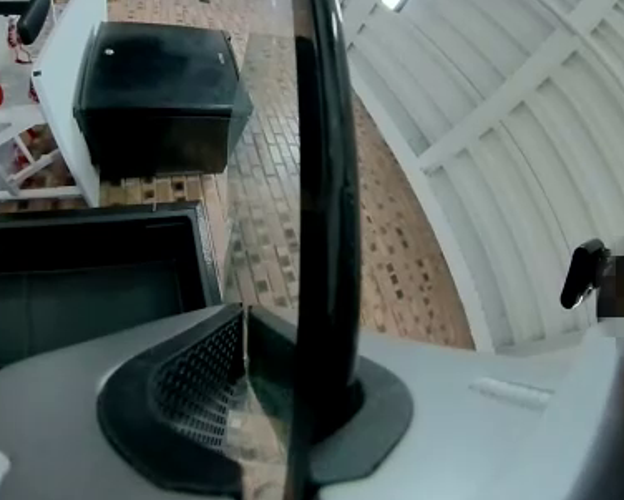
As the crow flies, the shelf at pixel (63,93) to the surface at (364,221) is 124cm.
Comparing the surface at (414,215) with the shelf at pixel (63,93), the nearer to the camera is the shelf at pixel (63,93).
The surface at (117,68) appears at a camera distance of 39cm.
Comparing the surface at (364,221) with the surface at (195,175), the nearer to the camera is the surface at (195,175).
